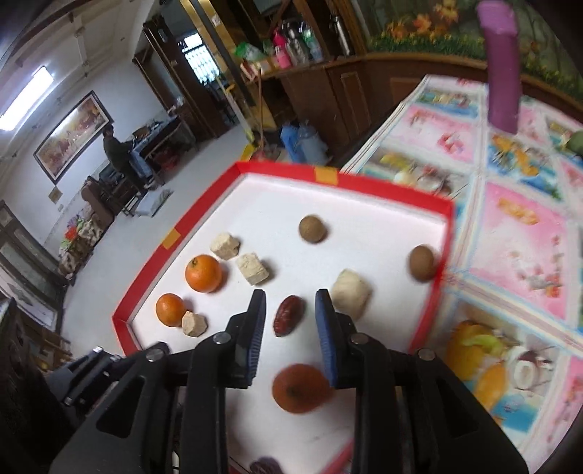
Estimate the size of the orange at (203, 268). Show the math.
Physical span ~ 3.3 cm
Endpoints: (203, 254), (203, 292)
Span in pixels = 292 - 254 = 38 px
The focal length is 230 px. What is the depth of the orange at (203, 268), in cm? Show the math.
Depth = focal length * physical span / span in pixels = 230 * 3.3 / 38 = 20.0 cm
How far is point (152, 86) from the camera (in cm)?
314.1
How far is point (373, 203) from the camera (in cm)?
19.8
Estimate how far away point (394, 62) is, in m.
0.831
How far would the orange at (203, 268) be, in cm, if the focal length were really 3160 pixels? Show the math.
Depth = focal length * physical span / span in pixels = 3160 * 3.3 / 38 = 274.4 cm
